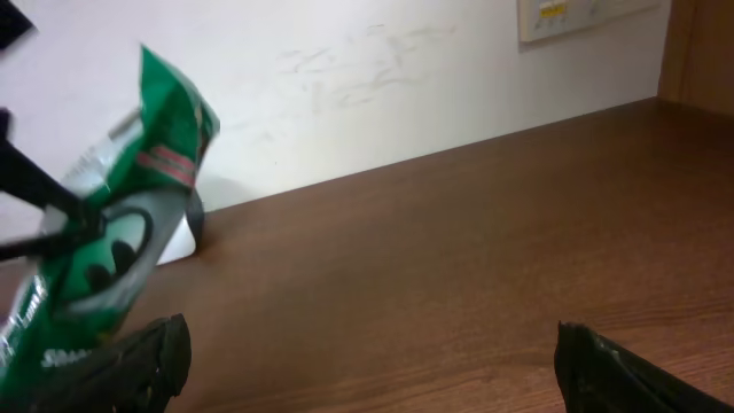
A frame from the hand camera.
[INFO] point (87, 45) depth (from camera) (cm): 50.7
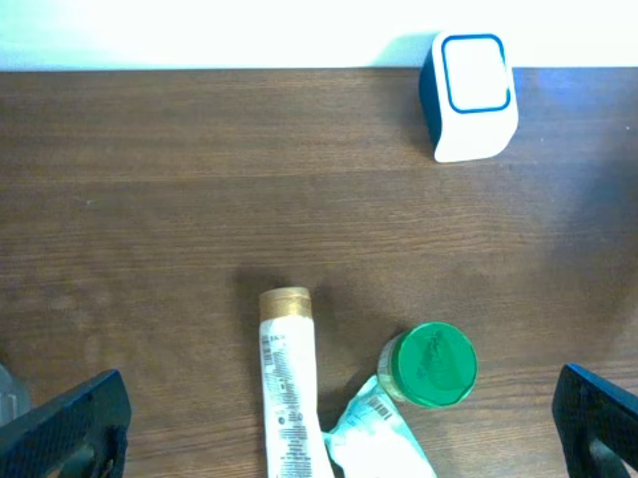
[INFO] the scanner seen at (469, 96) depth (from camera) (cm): 44.9
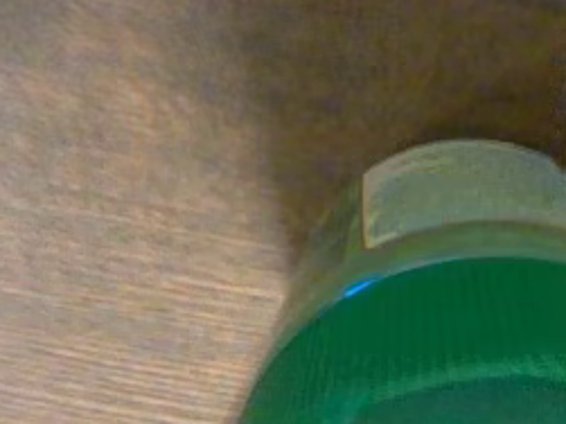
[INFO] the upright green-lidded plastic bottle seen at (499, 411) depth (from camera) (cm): 6.6
